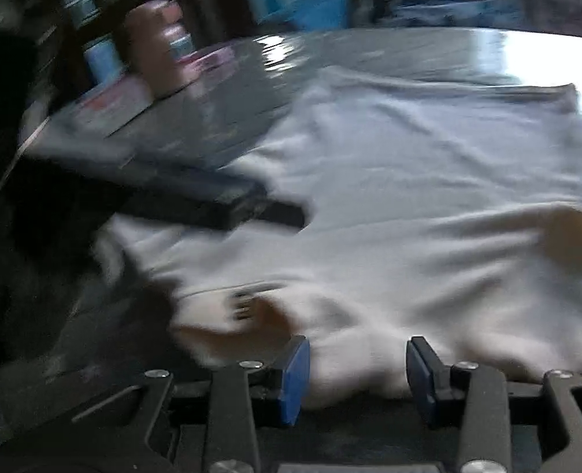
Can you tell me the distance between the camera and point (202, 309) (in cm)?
23.9

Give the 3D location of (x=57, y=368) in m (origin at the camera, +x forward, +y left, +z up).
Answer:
(0.272, 0.175, -0.093)

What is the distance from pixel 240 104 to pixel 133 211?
14.47 inches

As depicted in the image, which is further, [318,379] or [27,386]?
[27,386]

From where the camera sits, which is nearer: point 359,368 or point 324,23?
point 359,368

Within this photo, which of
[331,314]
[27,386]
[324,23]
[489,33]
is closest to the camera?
[331,314]

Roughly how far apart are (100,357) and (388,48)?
501 mm

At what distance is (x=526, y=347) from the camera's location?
17.1cm

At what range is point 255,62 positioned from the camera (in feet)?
2.094

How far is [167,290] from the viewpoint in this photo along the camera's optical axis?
27.8 cm

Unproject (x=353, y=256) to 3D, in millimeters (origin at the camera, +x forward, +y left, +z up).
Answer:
(263, -38, -12)

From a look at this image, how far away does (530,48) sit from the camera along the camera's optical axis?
439 millimetres

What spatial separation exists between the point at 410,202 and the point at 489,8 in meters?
1.504

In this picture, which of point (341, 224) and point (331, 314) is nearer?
point (331, 314)

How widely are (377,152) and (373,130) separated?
0.038m

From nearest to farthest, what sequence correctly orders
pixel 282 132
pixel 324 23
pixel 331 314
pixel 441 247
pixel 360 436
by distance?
1. pixel 360 436
2. pixel 331 314
3. pixel 441 247
4. pixel 282 132
5. pixel 324 23

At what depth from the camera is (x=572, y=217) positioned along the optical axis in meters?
0.203

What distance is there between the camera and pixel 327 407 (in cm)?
19.6

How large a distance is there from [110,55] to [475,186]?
442.8cm

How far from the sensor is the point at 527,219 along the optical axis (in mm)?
220

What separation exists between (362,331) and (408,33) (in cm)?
52.3

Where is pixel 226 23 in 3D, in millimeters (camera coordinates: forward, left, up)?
(2659, 482, 1433)

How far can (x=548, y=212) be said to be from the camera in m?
0.213
